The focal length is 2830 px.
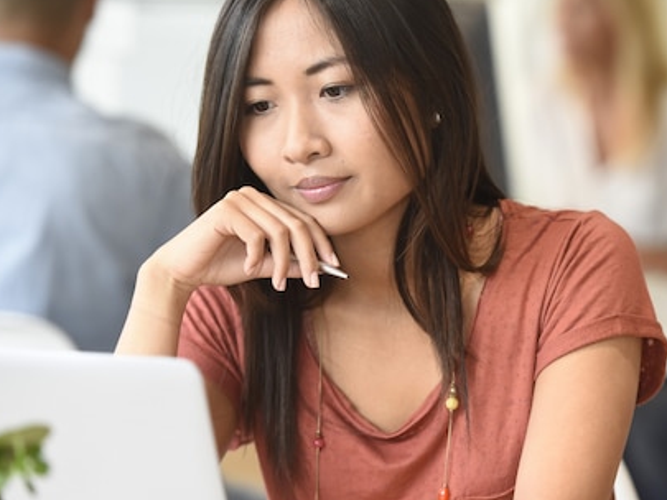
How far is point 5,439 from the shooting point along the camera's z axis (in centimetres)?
117

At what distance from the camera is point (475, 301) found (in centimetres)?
239

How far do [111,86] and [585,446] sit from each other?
10.9 feet

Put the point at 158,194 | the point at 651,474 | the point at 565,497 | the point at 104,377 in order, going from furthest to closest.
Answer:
the point at 651,474 > the point at 158,194 > the point at 565,497 > the point at 104,377

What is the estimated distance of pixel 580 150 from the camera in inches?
327

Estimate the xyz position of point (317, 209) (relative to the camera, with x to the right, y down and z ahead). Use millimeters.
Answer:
(-13, -32, 2257)

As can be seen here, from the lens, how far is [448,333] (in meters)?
2.34

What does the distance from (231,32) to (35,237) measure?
188cm

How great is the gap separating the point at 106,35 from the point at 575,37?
3.09 meters

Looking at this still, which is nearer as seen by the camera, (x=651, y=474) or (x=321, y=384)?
(x=321, y=384)

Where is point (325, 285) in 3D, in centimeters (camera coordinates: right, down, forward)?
(-1, 3, 244)

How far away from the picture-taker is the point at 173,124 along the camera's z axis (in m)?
4.93

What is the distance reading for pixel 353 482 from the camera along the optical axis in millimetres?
2354

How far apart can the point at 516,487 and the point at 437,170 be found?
30cm

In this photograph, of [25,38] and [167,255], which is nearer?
[167,255]

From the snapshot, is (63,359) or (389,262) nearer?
(63,359)

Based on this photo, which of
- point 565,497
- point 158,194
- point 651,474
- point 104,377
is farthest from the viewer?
point 651,474

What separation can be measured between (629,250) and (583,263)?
0.06 meters

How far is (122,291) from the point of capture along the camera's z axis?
13.6 feet

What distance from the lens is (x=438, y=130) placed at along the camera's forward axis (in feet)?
7.65

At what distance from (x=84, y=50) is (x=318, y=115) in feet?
11.4

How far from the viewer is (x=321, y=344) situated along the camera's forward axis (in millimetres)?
2427

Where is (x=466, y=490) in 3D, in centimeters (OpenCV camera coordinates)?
(11, 20, 231)
